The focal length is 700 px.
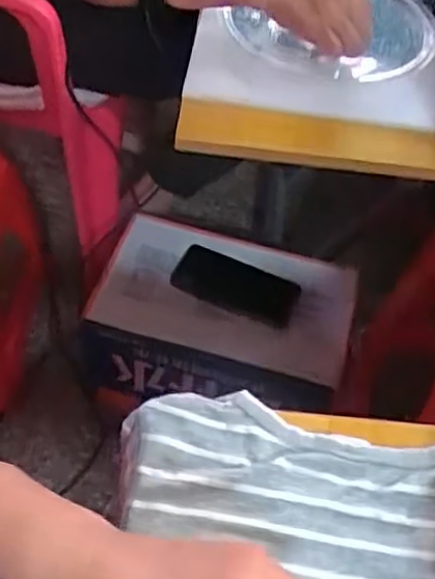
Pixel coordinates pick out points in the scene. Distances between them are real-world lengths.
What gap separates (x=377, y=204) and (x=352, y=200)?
37 millimetres

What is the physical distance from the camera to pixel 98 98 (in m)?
0.879

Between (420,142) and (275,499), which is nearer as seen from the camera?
(275,499)

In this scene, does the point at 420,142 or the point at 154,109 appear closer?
the point at 420,142

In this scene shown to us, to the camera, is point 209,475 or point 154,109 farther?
point 154,109

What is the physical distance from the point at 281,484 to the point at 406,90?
0.484 m

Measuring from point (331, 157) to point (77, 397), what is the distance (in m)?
0.524

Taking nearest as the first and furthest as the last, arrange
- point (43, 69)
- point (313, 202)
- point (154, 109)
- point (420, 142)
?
point (420, 142) < point (43, 69) < point (154, 109) < point (313, 202)

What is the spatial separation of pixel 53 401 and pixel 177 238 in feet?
0.951

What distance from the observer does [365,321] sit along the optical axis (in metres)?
1.000

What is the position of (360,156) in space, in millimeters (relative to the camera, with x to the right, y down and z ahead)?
(134, -125, 648)

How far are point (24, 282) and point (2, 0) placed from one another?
416 mm

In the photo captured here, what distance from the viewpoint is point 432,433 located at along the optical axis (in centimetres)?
43.3

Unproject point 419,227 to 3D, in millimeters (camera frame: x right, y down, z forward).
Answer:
(301, -92, 1026)

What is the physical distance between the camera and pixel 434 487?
408mm

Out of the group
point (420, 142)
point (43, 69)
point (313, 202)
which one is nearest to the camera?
point (420, 142)

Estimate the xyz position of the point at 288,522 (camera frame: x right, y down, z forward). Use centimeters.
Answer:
(4.0, 13.0, 38.8)

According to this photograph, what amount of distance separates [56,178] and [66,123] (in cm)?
30.5

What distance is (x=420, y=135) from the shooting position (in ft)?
2.172

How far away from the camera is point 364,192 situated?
1021 mm

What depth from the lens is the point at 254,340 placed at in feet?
3.120

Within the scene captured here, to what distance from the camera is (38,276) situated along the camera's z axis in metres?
1.058

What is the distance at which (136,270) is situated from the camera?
95.1 cm
